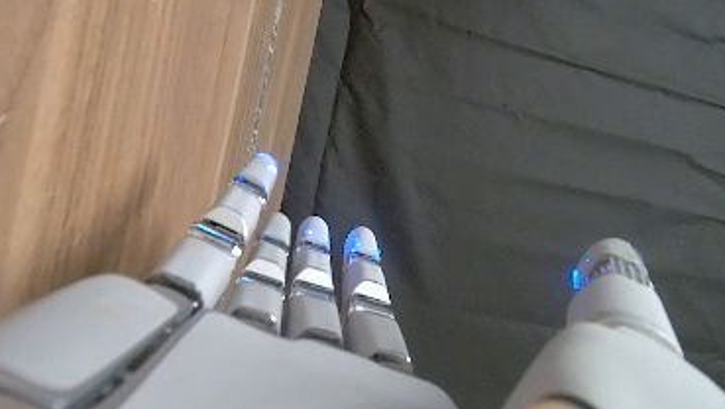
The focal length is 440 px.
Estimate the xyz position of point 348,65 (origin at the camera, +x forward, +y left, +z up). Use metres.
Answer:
(0.665, 0.020, 0.188)

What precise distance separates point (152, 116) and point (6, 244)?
8.3 cm

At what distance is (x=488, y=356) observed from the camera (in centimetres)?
65.7

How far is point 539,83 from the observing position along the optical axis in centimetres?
68.0

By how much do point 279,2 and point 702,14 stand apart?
2.269 feet

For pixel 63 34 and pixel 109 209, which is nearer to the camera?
pixel 63 34

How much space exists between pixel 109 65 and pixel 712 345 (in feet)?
2.87

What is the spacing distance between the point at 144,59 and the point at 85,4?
4.0 centimetres

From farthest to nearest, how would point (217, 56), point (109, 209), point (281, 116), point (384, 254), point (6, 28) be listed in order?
point (384, 254) → point (281, 116) → point (217, 56) → point (109, 209) → point (6, 28)

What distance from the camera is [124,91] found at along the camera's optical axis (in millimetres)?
163

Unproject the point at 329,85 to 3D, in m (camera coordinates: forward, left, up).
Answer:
(0.662, 0.049, 0.161)

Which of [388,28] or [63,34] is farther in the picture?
[388,28]

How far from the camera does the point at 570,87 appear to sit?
683 mm

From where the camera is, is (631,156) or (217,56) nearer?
(217,56)

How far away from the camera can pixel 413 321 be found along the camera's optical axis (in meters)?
0.65

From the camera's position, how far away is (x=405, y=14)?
2.203ft

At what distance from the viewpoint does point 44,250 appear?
13.3 centimetres

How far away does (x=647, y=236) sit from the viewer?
26.90 inches

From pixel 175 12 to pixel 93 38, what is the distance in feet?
0.20

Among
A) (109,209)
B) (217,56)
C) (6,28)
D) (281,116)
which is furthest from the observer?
(281,116)

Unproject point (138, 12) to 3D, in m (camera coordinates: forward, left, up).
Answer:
(0.162, 0.081, 0.063)

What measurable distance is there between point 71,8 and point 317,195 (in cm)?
52.7

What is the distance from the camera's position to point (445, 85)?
670 mm
